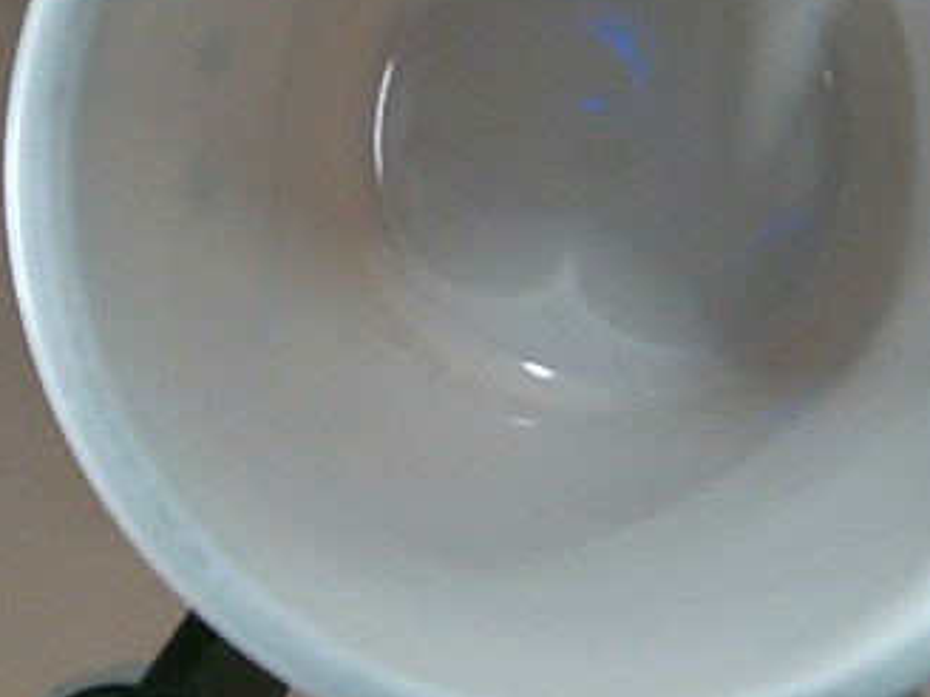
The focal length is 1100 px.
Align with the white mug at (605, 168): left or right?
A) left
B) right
B
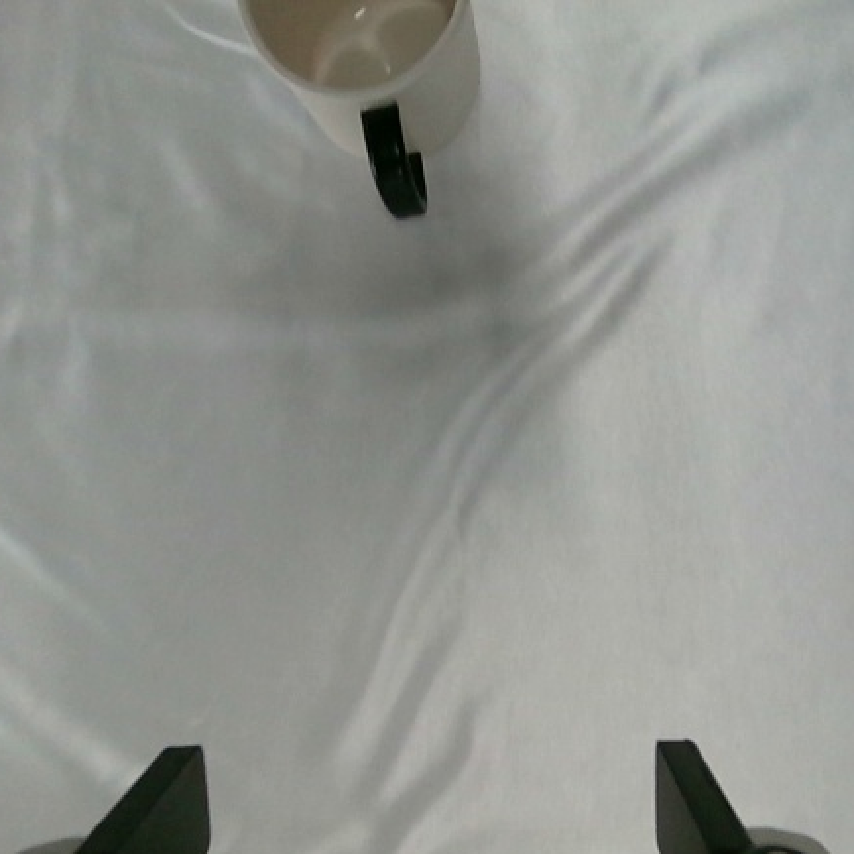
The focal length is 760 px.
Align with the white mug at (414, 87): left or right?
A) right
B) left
B
